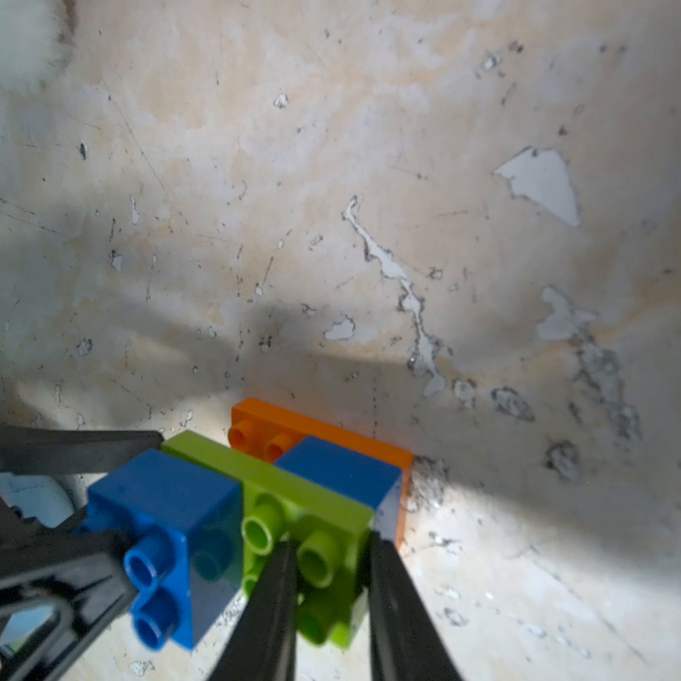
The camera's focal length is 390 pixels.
The orange brick at <268, 429> left of the gripper?
Answer:
yes
Sideways, where's the blue brick at <361, 477> compared to the fingertips (mm)?
Answer:
9 mm right
What lateral offset separates the lime green brick at <291, 509> from the gripper's fingertips (mm)?
Answer:
7 mm left
